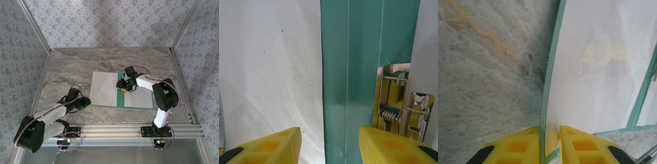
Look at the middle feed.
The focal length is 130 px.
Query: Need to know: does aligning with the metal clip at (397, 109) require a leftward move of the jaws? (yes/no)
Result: no
